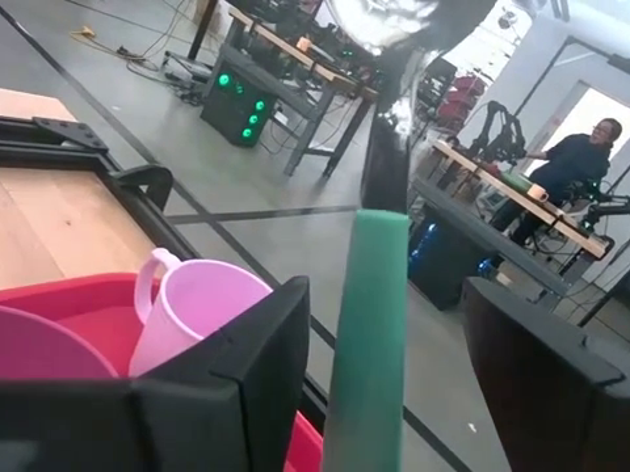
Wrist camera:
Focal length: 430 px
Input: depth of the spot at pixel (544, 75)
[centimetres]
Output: It's roughly 324.2 centimetres from the lens.
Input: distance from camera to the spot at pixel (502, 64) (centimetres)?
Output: Roughly 341.8 centimetres.
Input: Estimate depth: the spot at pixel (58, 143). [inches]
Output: About 19.9 inches.
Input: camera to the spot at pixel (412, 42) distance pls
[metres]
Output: Around 0.094 metres.
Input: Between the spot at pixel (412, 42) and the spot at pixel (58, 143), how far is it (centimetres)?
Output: Roughly 52.3 centimetres.
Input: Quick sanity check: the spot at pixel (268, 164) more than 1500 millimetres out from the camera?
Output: Yes.
